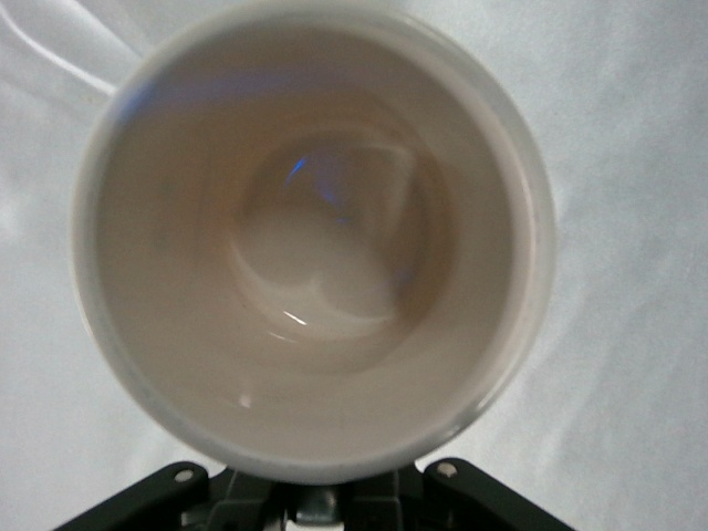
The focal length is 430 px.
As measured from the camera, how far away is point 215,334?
125mm

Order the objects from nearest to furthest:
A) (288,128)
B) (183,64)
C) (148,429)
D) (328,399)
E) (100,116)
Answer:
1. (183,64)
2. (328,399)
3. (288,128)
4. (100,116)
5. (148,429)

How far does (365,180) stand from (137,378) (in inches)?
3.99

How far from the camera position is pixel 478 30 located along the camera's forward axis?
0.191 meters

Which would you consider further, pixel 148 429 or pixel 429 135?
pixel 148 429

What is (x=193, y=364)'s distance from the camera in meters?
0.108

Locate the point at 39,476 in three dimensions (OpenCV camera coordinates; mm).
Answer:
(-160, 105, 214)

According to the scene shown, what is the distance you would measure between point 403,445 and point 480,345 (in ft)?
0.213

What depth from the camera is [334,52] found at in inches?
4.13

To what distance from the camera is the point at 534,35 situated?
0.192 meters

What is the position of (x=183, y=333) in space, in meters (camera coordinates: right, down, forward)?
(-0.046, 0.018, 0.113)

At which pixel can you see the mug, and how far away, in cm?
(311, 237), 16.5 cm

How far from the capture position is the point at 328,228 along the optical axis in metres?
0.164

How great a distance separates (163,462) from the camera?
8.48 inches

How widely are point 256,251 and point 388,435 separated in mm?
91

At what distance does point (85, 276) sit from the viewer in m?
0.093

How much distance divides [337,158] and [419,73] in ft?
0.136

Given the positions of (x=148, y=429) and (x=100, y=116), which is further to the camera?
(x=148, y=429)
